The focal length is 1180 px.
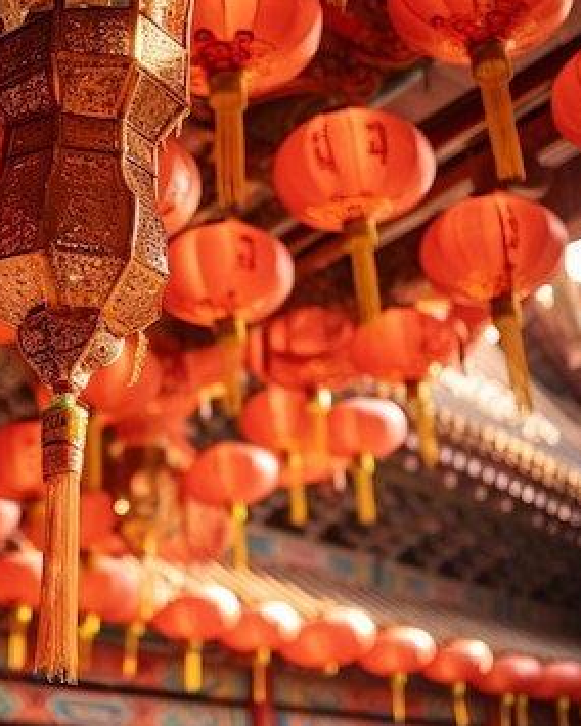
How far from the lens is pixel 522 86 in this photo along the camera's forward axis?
5745 millimetres

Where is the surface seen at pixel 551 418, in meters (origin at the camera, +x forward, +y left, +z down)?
(14.16, -3.04, 0.63)

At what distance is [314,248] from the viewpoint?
7155 mm

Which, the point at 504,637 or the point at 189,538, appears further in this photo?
the point at 504,637

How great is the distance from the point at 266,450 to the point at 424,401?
1.79 metres

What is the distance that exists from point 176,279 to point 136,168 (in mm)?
2759

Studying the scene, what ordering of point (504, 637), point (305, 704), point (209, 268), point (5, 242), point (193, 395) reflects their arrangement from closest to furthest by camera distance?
point (5, 242) < point (209, 268) < point (193, 395) < point (305, 704) < point (504, 637)

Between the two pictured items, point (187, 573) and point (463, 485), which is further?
point (463, 485)

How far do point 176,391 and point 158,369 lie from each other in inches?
37.2

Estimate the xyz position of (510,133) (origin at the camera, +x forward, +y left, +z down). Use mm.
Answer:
(3791, -702, -734)

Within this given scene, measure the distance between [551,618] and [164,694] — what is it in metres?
6.23

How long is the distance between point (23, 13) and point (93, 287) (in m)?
0.72

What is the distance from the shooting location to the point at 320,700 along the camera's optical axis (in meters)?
10.3

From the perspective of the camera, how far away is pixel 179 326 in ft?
26.1

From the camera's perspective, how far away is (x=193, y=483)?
7.43 meters

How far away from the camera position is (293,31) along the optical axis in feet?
12.8

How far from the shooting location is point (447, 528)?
1197 cm

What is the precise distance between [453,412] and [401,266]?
322 centimetres

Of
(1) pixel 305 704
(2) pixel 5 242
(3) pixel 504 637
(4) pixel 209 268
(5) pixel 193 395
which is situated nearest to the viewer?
(2) pixel 5 242

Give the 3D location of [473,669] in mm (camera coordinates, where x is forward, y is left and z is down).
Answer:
(10379, -1538, 2586)

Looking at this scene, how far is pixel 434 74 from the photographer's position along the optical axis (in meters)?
6.38

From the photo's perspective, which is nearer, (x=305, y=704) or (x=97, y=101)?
(x=97, y=101)

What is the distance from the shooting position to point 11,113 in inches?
95.5
